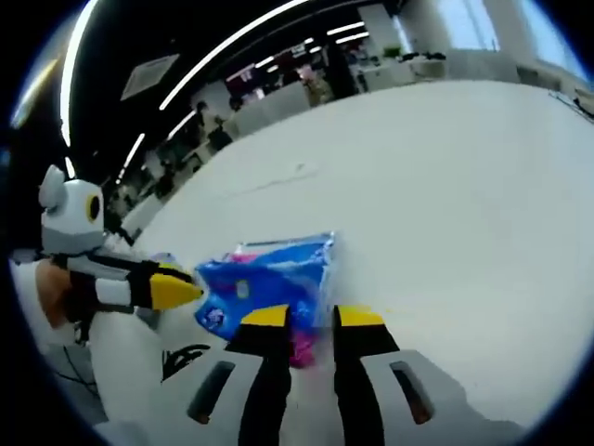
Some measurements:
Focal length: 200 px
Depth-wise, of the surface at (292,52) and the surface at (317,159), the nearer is the surface at (317,159).
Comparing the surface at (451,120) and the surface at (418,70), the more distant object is the surface at (418,70).
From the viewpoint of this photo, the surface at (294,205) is 9.5 inches away.
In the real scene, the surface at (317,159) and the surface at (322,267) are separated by 9.1 inches, point to point.
